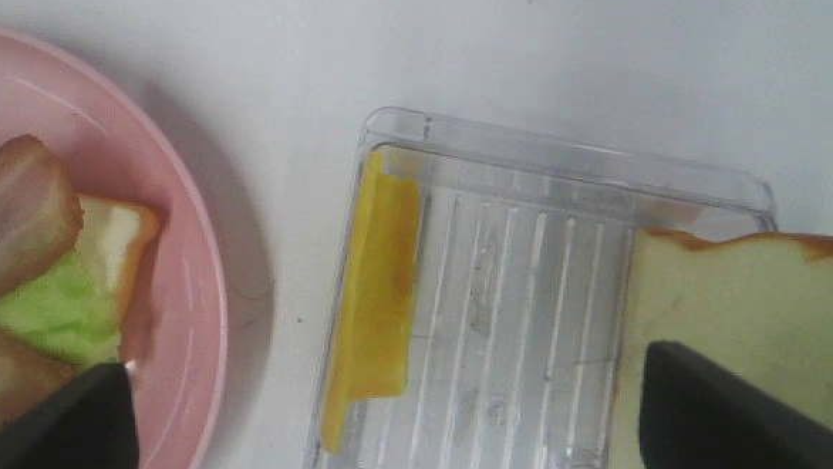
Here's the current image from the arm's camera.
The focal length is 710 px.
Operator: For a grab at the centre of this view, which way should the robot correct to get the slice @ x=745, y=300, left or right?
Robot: right
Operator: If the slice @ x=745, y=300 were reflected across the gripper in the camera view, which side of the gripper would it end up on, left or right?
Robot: left
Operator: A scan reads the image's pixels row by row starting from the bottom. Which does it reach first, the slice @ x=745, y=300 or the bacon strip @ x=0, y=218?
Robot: the slice
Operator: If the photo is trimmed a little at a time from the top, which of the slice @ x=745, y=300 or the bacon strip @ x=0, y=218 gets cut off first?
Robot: the bacon strip
